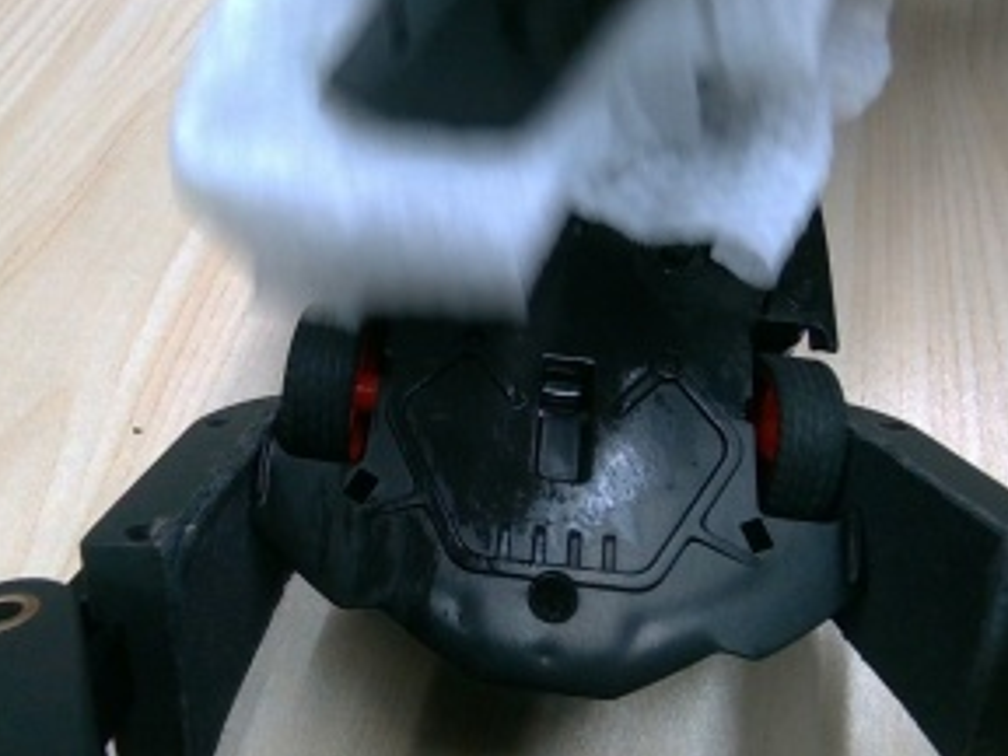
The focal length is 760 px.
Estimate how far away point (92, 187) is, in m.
0.16
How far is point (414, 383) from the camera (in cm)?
8.1
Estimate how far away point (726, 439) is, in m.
0.08
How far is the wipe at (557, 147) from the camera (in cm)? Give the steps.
Real span ≈ 6.7 cm
Edge pixels: (173, 147), (831, 147)
Span in pixels = 831 - 173 = 658 px
Distance = focal length · real span / span in pixels = 760 · 6.7 / 658 = 7.7 cm
